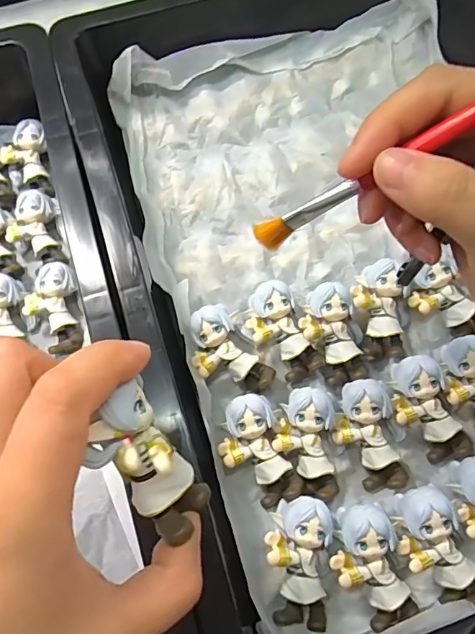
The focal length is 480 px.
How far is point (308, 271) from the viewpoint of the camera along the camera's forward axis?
0.332 m

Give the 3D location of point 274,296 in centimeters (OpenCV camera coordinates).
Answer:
(2.3, -1.3, 29.6)

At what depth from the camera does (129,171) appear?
0.358 m

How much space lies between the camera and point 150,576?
15.1 centimetres

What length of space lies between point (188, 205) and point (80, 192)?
0.287 feet

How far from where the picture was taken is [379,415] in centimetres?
27.4

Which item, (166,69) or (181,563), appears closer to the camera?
(181,563)

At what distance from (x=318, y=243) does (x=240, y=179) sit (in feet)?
0.254

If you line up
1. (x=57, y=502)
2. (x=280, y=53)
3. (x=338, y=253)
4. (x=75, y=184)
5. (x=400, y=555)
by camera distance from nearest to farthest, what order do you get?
(x=57, y=502)
(x=400, y=555)
(x=75, y=184)
(x=338, y=253)
(x=280, y=53)

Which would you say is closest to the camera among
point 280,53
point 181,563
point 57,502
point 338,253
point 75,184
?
point 57,502

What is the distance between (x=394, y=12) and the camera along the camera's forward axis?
1.239 feet

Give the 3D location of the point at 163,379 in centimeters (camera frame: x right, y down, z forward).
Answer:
(-3.8, 3.2, 24.6)

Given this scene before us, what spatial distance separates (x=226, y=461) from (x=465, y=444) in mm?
140

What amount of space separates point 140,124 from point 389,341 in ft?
0.801

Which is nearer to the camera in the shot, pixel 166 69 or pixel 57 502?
pixel 57 502

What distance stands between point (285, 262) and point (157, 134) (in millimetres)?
143

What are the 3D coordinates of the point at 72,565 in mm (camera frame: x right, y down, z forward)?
(-47, 70, 136)

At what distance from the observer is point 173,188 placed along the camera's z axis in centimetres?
35.2

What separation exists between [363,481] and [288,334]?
9.8 cm

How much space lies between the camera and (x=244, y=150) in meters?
0.368

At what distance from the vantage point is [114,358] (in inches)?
5.53

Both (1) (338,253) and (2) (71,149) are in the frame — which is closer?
(2) (71,149)

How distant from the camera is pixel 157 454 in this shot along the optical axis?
0.145m
